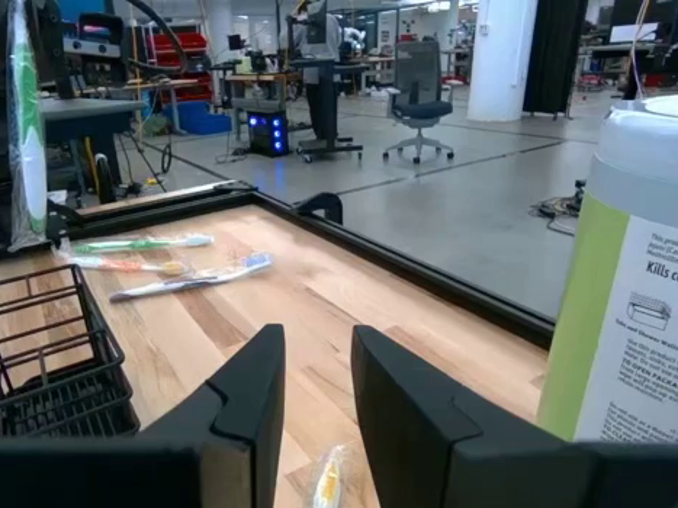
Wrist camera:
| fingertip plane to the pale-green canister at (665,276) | 4.3 cm. |
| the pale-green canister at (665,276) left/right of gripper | Right. |
